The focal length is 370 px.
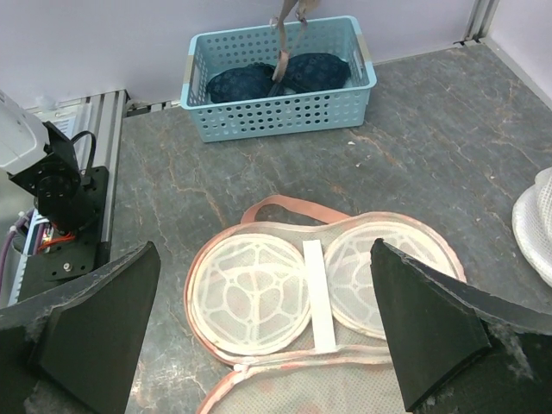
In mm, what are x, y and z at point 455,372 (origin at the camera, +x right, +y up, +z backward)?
(40, -37, -83)

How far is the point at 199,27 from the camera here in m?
0.68

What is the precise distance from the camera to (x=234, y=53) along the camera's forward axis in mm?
703

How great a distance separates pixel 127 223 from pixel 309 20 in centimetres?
48.9

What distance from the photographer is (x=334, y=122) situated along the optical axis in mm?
598

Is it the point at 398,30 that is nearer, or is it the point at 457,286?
the point at 457,286

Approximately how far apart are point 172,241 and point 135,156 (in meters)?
0.20

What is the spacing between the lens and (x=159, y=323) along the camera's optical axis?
45.1cm

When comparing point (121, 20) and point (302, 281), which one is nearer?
point (302, 281)

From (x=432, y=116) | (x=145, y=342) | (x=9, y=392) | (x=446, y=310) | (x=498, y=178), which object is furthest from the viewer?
(x=432, y=116)

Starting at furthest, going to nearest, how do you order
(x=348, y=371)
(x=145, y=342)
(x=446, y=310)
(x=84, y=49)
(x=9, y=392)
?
(x=84, y=49), (x=145, y=342), (x=348, y=371), (x=446, y=310), (x=9, y=392)

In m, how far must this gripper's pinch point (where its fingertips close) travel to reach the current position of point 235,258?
0.33

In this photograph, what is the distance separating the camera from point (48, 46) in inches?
25.74

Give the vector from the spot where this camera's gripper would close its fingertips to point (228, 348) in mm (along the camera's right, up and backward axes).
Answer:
(-47, -137, -255)

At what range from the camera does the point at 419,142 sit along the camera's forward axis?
22.86 inches

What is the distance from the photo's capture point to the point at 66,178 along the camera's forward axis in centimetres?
46.0

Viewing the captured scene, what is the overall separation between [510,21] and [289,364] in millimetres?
715

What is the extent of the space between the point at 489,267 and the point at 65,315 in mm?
483

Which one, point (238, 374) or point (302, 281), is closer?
point (238, 374)

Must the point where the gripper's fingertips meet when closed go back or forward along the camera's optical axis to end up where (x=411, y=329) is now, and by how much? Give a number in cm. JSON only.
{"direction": "back", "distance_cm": 4.1}

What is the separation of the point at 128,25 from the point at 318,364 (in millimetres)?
630

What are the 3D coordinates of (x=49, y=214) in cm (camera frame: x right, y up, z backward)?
(-29.6, -1.0, -47.9)

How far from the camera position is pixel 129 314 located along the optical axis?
0.12 metres

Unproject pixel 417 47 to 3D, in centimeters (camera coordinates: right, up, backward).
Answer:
(29.7, 33.5, -78.9)

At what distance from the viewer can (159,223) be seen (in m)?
0.54

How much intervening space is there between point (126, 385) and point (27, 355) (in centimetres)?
5.4

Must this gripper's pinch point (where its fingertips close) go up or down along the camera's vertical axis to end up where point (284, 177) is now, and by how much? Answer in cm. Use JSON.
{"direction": "up", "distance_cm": 6.2}
